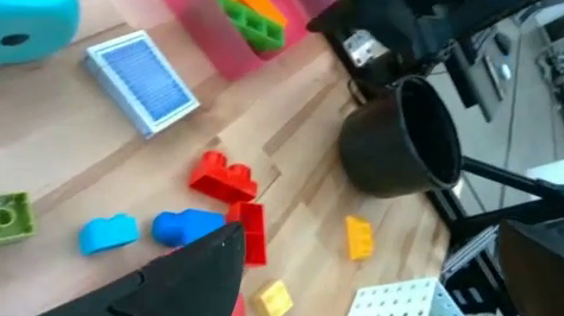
So how far away from us is the red block at (221, 177) in this picture (inches)? Round it. Number only.
15
Edge to edge, how wide is the blue card at (143, 82) (inches)? Round it. Number only.
4
Determine whether the blue card at (143, 82) or the black pot at (403, 140) is closer to the camera.
blue card
